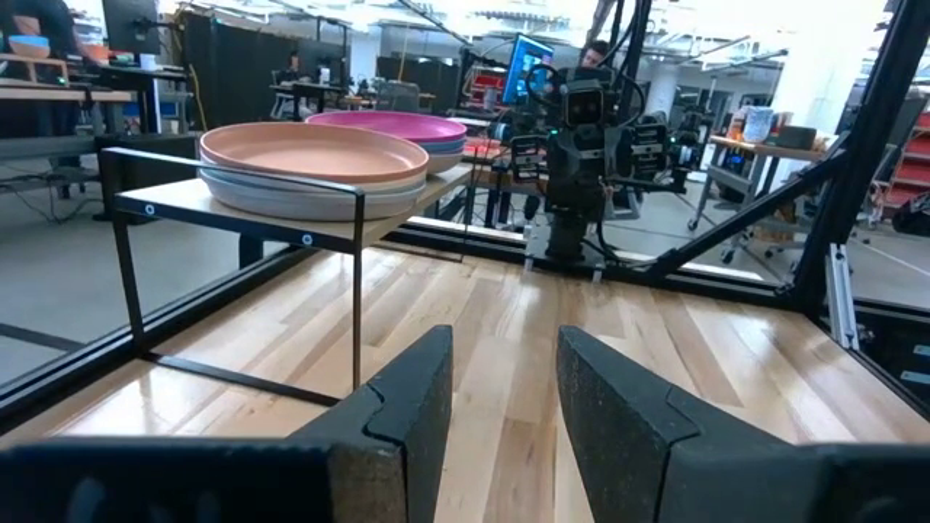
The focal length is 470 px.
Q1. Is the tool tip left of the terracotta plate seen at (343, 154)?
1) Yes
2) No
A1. 2

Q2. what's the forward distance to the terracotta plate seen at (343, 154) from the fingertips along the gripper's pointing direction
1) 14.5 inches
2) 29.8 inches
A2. 1

